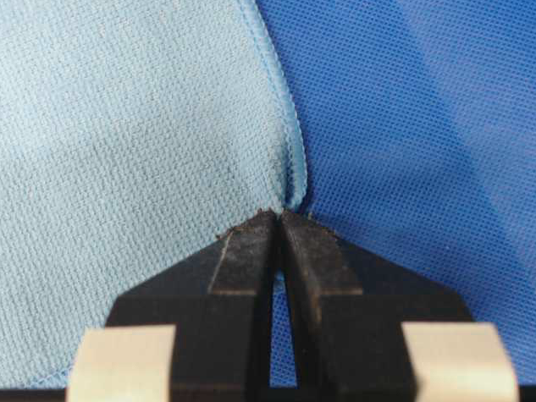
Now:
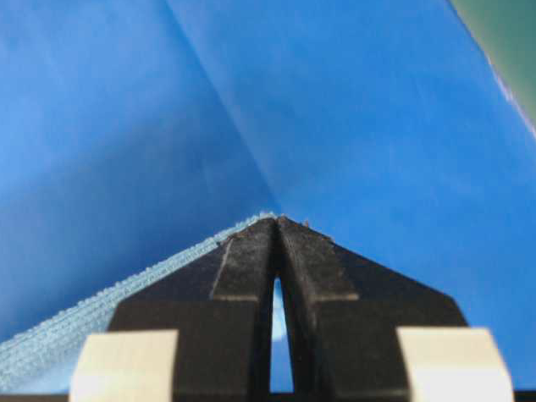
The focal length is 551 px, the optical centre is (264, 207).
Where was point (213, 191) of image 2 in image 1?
out of view
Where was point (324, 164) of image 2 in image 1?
out of view
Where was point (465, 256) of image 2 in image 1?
out of view
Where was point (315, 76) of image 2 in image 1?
out of view
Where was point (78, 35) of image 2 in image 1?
out of view
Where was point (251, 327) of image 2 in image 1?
on the gripper
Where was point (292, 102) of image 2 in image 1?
out of view
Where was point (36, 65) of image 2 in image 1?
out of view
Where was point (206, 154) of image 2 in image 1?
out of view
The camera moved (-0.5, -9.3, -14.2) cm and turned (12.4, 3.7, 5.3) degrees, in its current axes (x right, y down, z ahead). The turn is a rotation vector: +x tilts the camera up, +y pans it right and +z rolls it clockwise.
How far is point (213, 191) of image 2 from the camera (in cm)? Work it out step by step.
Match in image 1: out of view, so can't triangulate
Depth by eye: about 33.5 cm
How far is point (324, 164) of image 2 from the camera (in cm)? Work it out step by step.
Match in image 1: out of view, so can't triangulate
Depth by eye: about 34.2 cm
